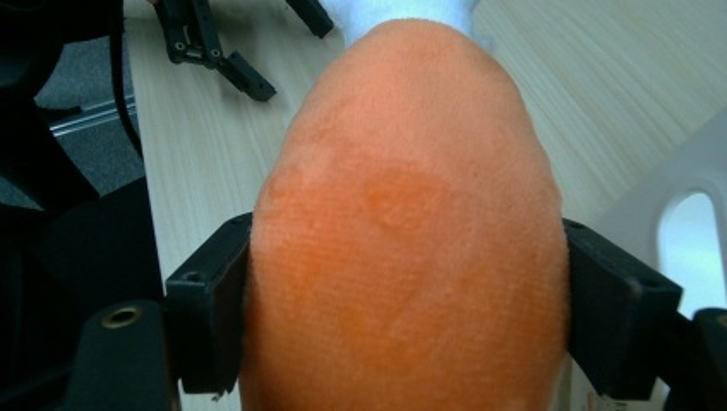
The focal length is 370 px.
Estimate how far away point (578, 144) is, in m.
0.265
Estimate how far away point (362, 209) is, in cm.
6.2
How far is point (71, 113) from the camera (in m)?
1.198
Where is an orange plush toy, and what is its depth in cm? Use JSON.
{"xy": [407, 295], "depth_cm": 6.0}
